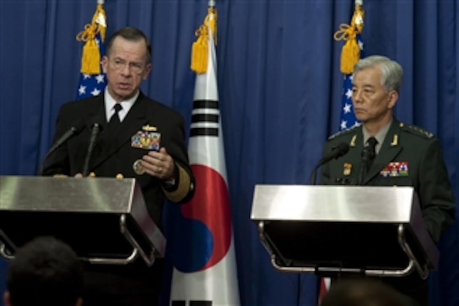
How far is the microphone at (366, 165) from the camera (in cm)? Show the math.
Edge pixels: (372, 146), (358, 184)
True span parallel to the image plane ≈ 17.4 cm
Span in the image = √((372 − 358)² + (184 − 146)²) = 40 px
Focal length ≈ 1910 px
Distance from the camera = focal length × true span ÷ span in the image = 1910 × 17.4 ÷ 40 = 830.9 cm
